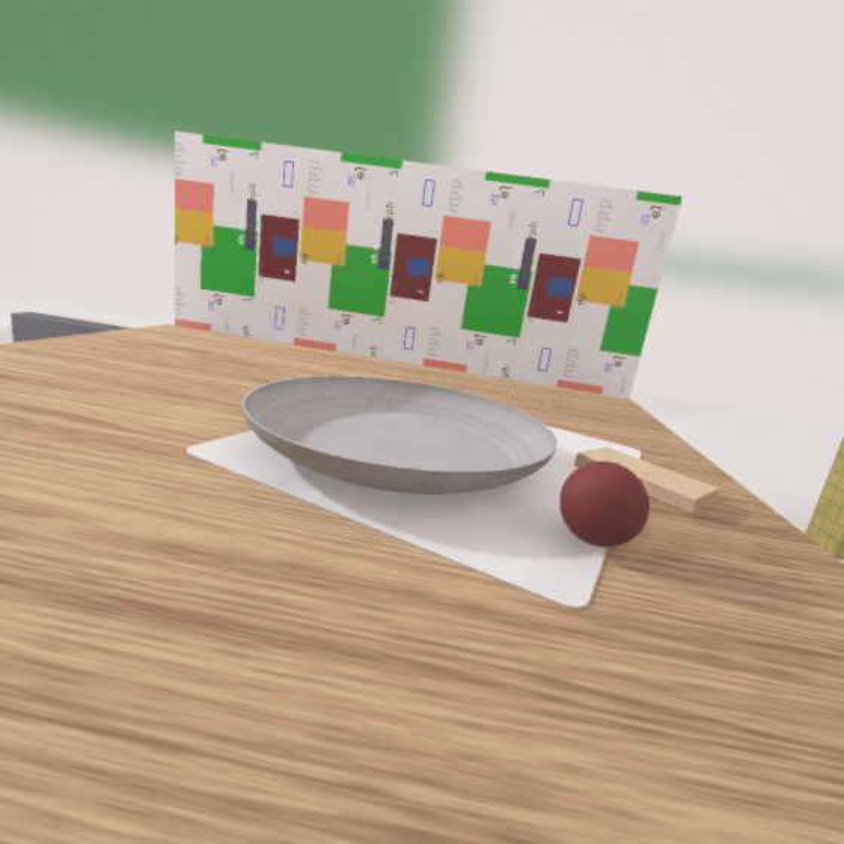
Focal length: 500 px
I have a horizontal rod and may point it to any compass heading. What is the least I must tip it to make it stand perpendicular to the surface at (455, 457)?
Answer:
90 deg
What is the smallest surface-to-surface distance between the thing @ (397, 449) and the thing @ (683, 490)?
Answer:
0.04 m
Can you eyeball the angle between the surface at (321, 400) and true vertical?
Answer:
54 deg
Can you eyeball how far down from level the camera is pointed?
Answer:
16 deg
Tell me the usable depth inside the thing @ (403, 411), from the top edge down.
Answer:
0.03 m
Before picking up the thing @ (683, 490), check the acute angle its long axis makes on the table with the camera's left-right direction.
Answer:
49 deg
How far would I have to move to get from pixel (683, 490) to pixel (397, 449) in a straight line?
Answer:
0.23 m
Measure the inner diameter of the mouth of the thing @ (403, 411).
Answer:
0.26 m
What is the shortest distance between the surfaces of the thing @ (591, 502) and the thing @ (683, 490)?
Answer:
0.09 m
